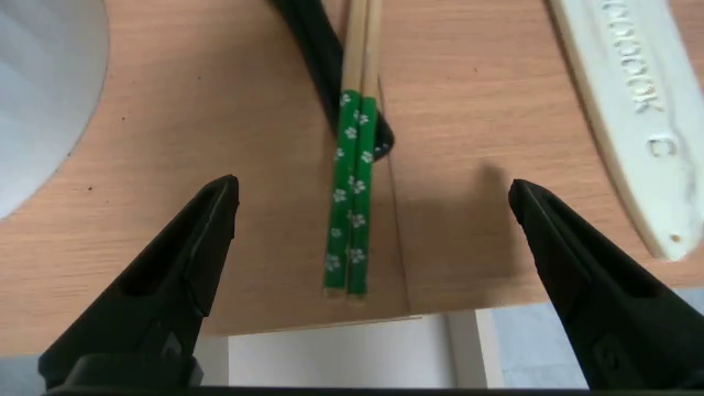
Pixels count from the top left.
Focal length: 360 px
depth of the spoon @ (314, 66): 0.154 m
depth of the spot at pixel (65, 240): 0.143 m
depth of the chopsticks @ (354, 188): 0.140 m
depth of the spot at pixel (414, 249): 0.142 m
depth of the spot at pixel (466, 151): 0.151 m
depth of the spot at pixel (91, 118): 0.154 m
